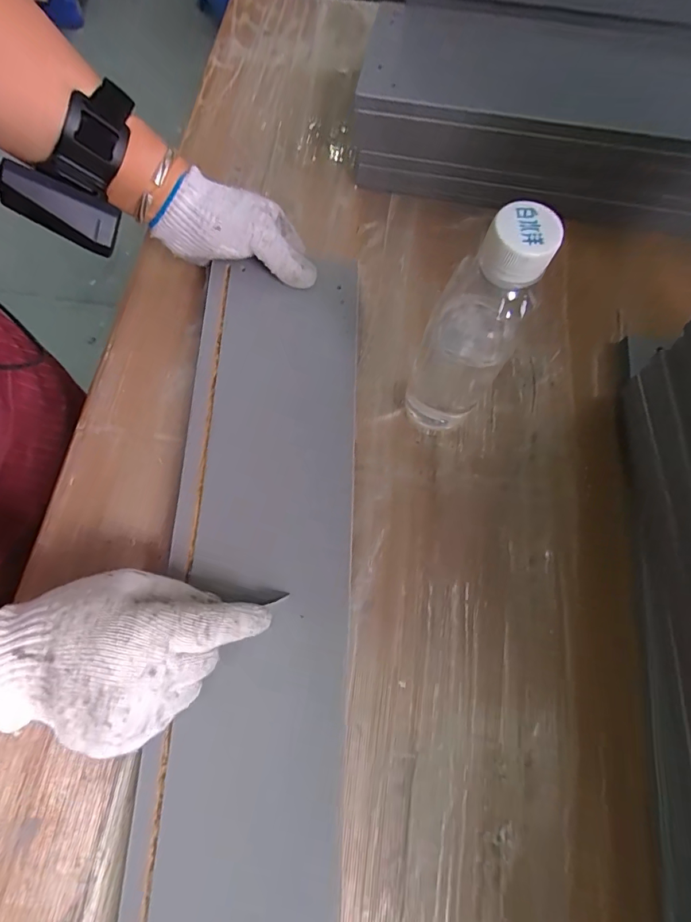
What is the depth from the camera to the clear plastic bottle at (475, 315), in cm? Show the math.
Opposite edges: (537, 202), (424, 428)
Physical span across the view ≈ 16.4 cm
Span in the image = √((537 − 424)² + (428 − 202)²) = 253 px
Focal length ≈ 430 px
Distance from the camera = focal length × physical span ÷ span in the image = 430 × 16.4 ÷ 253 = 27.9 cm
